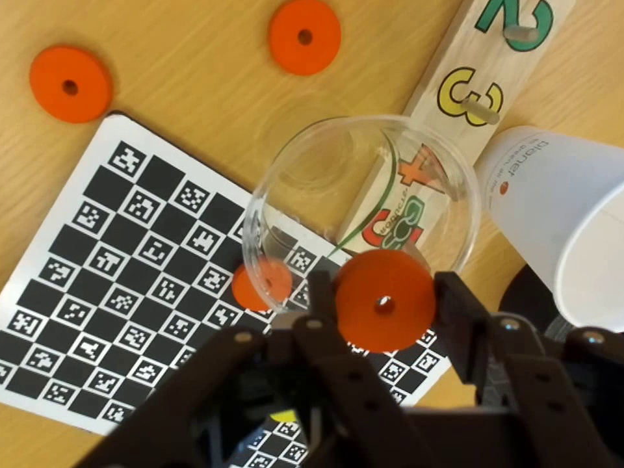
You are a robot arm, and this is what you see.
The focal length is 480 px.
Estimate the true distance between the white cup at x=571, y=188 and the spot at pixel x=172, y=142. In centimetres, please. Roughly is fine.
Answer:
20
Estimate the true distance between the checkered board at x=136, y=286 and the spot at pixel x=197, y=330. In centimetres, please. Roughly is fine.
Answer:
5
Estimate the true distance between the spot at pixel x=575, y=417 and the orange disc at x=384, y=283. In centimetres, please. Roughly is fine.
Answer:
8
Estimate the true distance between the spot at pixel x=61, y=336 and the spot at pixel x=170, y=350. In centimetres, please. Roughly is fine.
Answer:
7
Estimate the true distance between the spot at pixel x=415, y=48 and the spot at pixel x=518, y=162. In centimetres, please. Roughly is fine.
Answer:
8
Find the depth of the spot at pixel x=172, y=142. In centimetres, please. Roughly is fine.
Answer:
26
